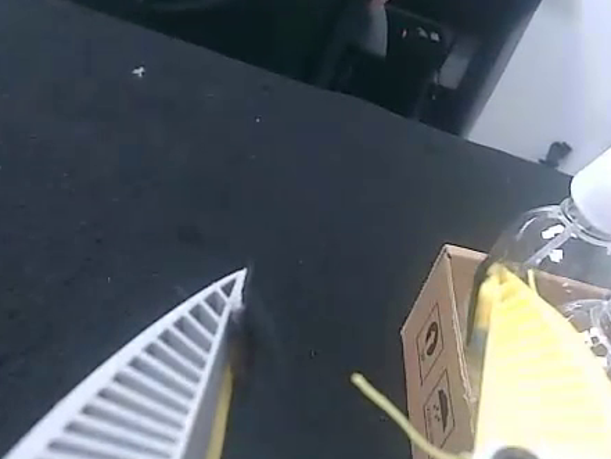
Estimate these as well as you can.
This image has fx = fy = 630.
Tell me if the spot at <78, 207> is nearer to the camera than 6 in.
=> Nope
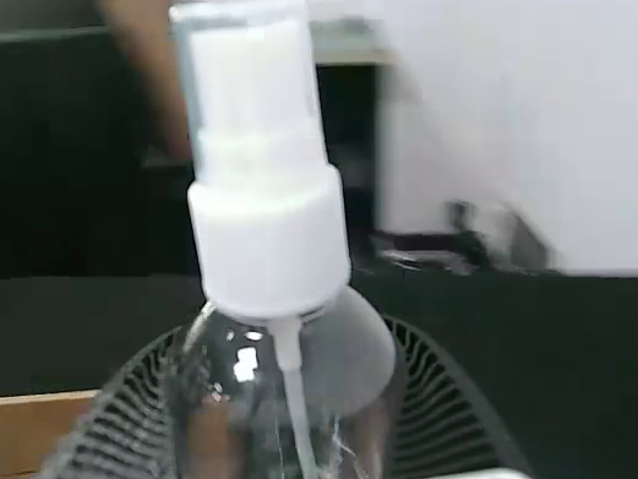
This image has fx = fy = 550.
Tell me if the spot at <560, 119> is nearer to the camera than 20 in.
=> Nope
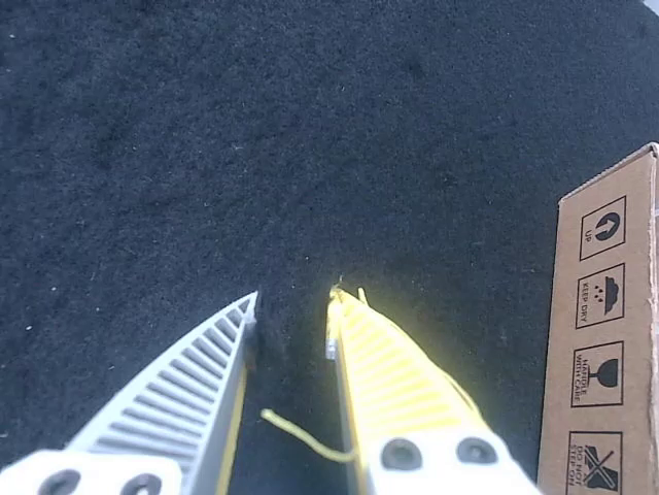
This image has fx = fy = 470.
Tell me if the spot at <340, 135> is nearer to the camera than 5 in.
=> Nope
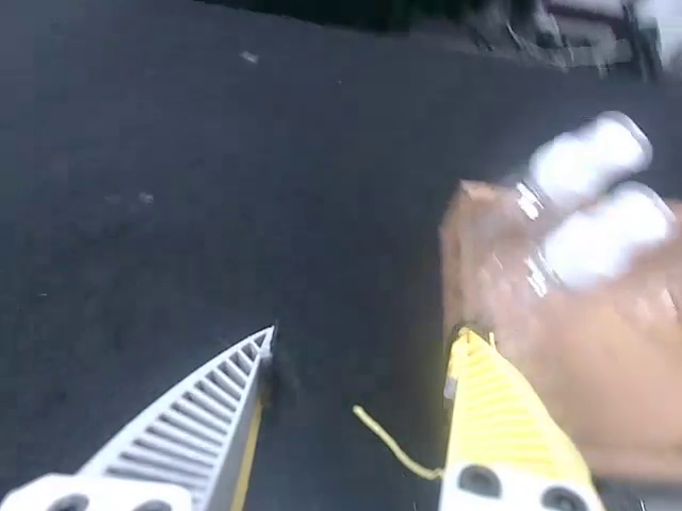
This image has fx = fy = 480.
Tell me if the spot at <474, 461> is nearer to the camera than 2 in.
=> Nope
